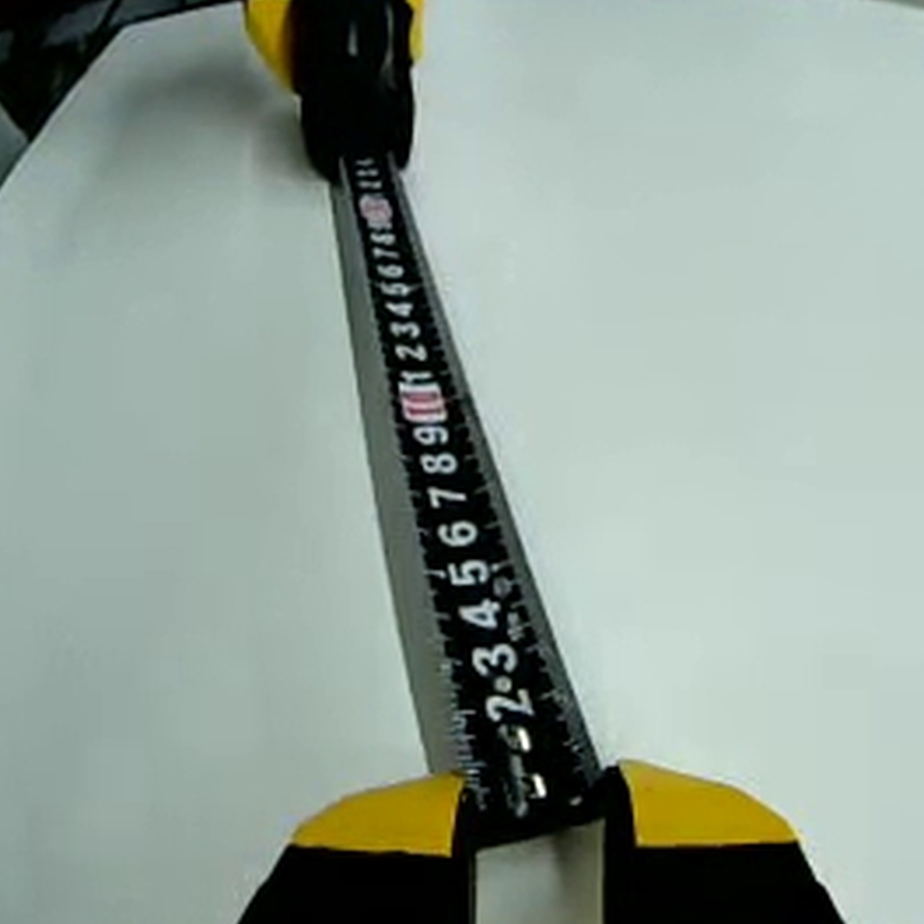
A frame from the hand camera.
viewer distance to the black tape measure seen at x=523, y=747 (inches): 4.5
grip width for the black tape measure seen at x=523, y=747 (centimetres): 2.7
